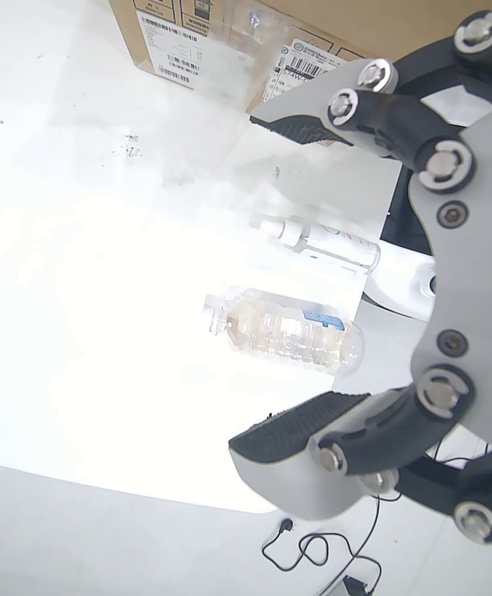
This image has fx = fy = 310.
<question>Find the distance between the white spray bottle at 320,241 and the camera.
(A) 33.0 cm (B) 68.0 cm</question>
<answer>A</answer>
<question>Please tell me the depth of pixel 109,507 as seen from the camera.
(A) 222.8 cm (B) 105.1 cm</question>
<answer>B</answer>
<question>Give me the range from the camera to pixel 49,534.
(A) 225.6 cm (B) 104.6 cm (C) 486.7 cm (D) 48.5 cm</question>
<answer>B</answer>
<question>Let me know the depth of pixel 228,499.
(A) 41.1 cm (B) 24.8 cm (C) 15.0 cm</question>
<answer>A</answer>
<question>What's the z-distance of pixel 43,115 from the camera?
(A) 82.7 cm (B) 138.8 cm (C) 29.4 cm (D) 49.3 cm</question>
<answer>C</answer>
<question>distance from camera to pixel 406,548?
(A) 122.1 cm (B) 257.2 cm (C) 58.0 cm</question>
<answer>A</answer>
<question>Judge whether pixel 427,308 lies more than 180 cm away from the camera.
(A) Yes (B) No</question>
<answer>B</answer>
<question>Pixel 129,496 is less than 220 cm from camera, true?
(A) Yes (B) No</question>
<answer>A</answer>
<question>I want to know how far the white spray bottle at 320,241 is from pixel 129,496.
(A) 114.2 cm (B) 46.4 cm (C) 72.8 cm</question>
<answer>A</answer>
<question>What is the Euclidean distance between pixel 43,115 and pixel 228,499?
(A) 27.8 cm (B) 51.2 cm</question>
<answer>B</answer>
